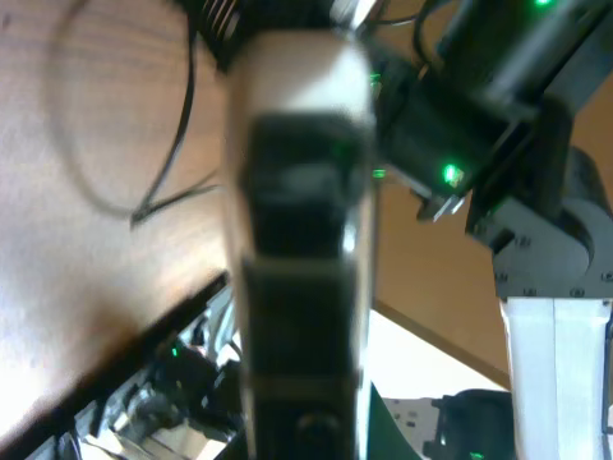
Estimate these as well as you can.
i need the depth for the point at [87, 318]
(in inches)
about 14.1in
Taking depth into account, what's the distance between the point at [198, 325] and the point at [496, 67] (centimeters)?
about 48.6cm
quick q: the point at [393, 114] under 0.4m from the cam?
yes
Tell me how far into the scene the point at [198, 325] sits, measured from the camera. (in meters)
about 0.557m
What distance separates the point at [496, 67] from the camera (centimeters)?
about 17.1cm
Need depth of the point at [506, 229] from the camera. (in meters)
about 0.189m
